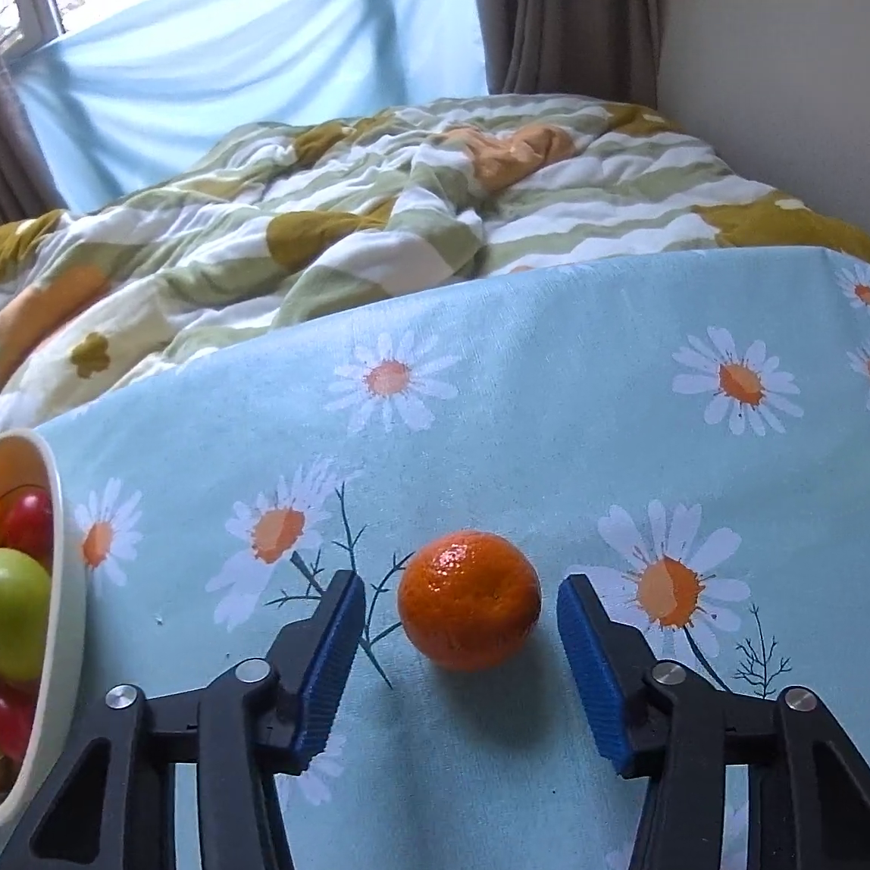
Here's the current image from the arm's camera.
**Question:** width of the orange at (467, 589)? Roughly is fine.
**Answer:** Around 0.04 metres across.

**Question:** please estimate depth for the orange at (467, 589)
Roughly is fine.
**Answer:** About 0.11 metres from the camera.

**Question:** Estimate the distance that separates the orange at (467, 589) and the flowered quilt at (291, 223). Roughly is fine.
**Answer:** About 0.58 metres, straight-line.

